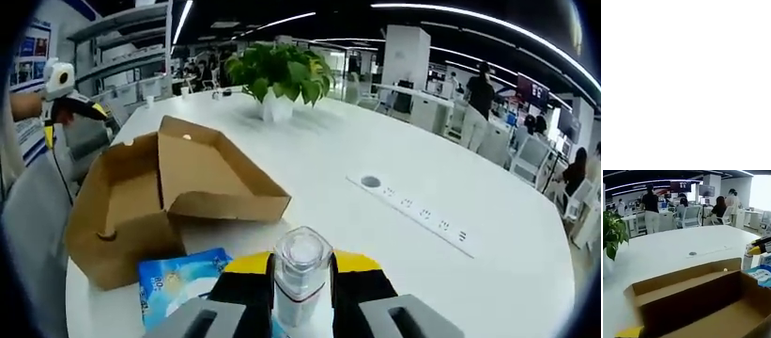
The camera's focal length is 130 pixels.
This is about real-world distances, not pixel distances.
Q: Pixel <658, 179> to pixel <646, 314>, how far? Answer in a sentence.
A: Measured in 3D, the distance from pixel <658, 179> to pixel <646, 314> is 685cm.
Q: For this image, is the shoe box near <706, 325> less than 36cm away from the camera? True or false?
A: True.
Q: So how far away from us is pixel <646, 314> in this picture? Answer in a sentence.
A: From the lens, pixel <646, 314> is about 24cm away.
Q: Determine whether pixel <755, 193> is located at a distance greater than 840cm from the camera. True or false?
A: False.
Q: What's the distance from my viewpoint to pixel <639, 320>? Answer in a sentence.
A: The distance from the camera to pixel <639, 320> is 21cm.
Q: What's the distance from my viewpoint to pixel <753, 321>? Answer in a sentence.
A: The scene depth at pixel <753, 321> is 26cm.
